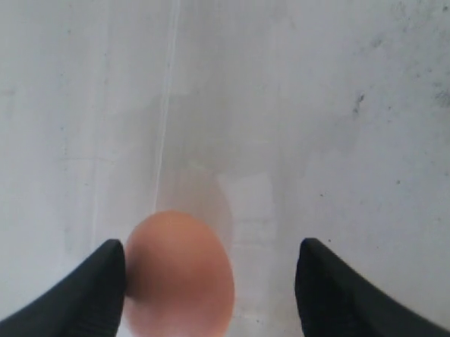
Question: Which way is the egg at <180, 284> from the gripper, left or right?
Answer: left

Question: My hand camera: how far up or down to the egg at <180, 284> from my aim in centimeters?
Answer: down by 0.6

